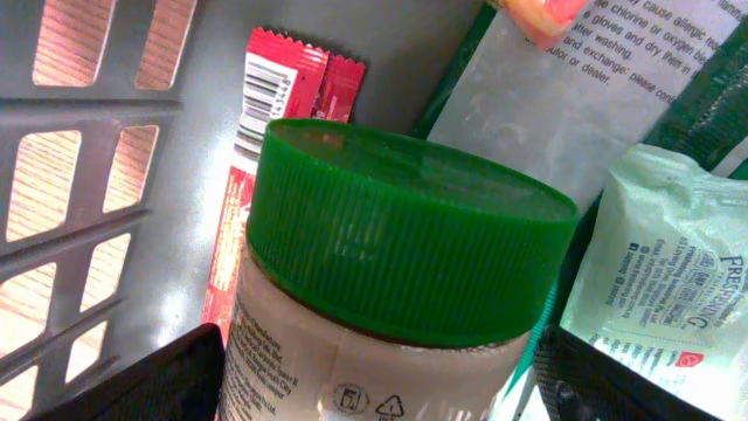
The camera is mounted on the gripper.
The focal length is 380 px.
Operator: Horizontal and vertical move so the jaws point at the pale green packet at pixel [658, 303]?
Robot: Right 6.8cm, up 1.3cm
Operator: Horizontal and vertical move so the jaws point at the cap?
Robot: Right 0.5cm, up 4.5cm
Operator: Horizontal and vertical move so the jaws point at the red packet at pixel [344, 74]?
Robot: Left 0.9cm, up 6.0cm
Operator: Horizontal and vertical move so the jaws point at the barcode?
Robot: Left 3.0cm, up 5.9cm
